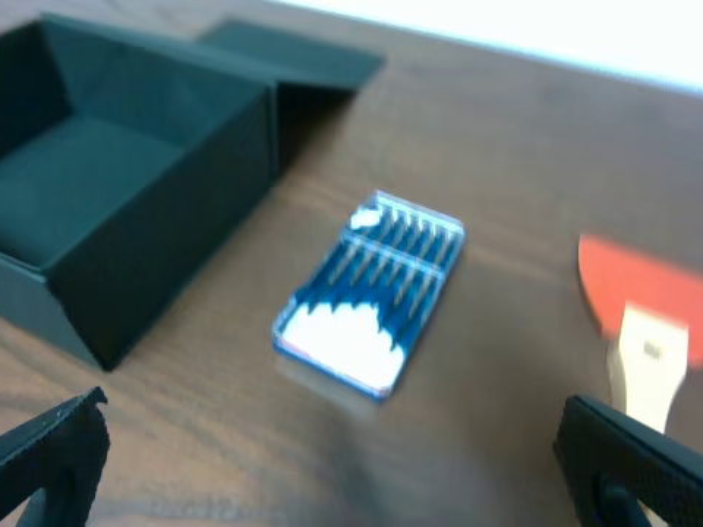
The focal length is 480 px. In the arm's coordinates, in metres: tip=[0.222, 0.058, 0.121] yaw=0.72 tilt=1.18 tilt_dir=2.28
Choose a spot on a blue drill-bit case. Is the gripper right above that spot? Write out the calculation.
Blue drill-bit case: pixel (353, 316)
Going straight down, the gripper lands: below the image
Error right in the image ≈ 0.017 m
Error up in the image ≈ 0.123 m
Image right, in the arm's axes = (cos(yaw), sin(yaw)) = (cos(0.72), sin(0.72)) = (0.752, 0.659)
Image up, in the arm's axes = (-sin(yaw), cos(yaw)) = (-0.659, 0.752)
Move = error right × image right + error up × image up = 0.017 × (0.752, 0.659) + 0.123 × (-0.659, 0.752) = (-0.068, 0.104) m
Target = tip + move = (0.222, 0.058) + (-0.068, 0.104) = (0.154, 0.162) m
Distance to move = √((-0.068)² + 0.104²) = 0.124 m
Lined up (within 0.02 m)? 0.124 ≥ 0.02, so no
